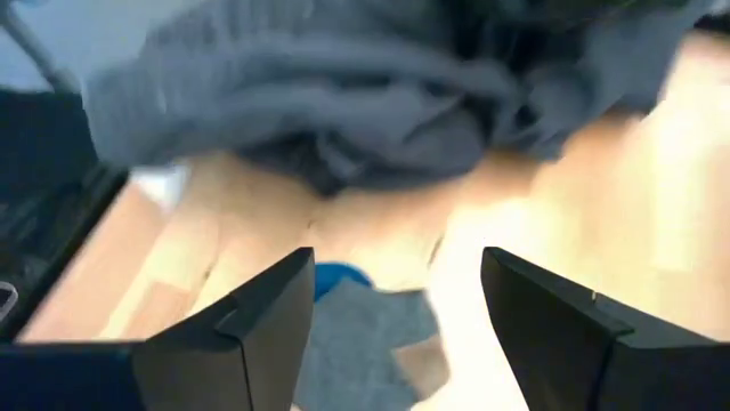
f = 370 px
What is the Euclidean distance between the point at <516, 332> and the point at <517, 246>?
Options: 7.5 in | 3.8 in
7.5 in

Straight-line distance, the point at <540, 126> to the point at <726, 230>?
Options: 6.6 in | 3.8 in
6.6 in

If you measured from the camera, would the point at <516, 332> or the point at <6, 161> be closer?
Options: the point at <6, 161> | the point at <516, 332>
the point at <516, 332>

What's the camera's distance to the point at <517, 246>?
Options: 5.4 in | 10.3 in
10.3 in

Give me the direct distance from the point at <6, 161> to the point at <590, 69>.
Options: 16.7 in | 50.6 in | 24.1 in | 34.9 in
16.7 in

Find the distance between the point at <590, 69> and the camera.
Options: 9.2 in | 17.2 in | 32.5 in
9.2 in

which is deeper the point at <726, 230> or the point at <372, 81>
Options: the point at <372, 81> | the point at <726, 230>
the point at <726, 230>

